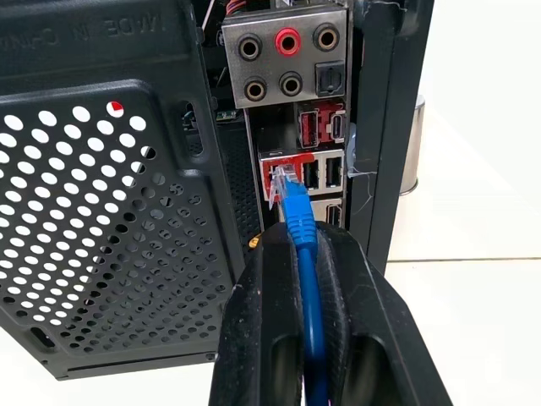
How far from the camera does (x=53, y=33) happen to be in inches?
3.54

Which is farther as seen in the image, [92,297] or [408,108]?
[92,297]

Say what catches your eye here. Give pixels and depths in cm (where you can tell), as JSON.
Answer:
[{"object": "port", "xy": [276, 172], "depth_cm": 12.8}, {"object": "silver can", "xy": [412, 144]}, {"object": "blue ethernet cable", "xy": [300, 222]}]

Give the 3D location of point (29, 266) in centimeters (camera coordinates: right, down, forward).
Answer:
(-10.1, 2.7, 14.1)

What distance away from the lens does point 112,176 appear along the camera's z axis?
0.120m

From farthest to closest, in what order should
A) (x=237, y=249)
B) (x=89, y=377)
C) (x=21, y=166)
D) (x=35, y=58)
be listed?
1. (x=89, y=377)
2. (x=237, y=249)
3. (x=21, y=166)
4. (x=35, y=58)

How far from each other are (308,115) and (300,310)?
79 millimetres

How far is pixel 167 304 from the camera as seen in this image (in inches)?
6.70

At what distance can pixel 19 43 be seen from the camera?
91mm

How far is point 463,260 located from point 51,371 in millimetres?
269

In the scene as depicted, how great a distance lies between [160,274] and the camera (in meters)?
0.154

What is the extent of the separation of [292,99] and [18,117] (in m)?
0.087

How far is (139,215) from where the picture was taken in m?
0.131

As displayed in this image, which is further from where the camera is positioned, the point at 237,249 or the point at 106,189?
the point at 237,249

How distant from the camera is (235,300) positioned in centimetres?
6.6

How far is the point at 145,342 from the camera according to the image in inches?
7.43

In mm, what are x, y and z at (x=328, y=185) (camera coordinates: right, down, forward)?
(25, -7, 135)

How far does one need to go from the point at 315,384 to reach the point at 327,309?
0.014 meters
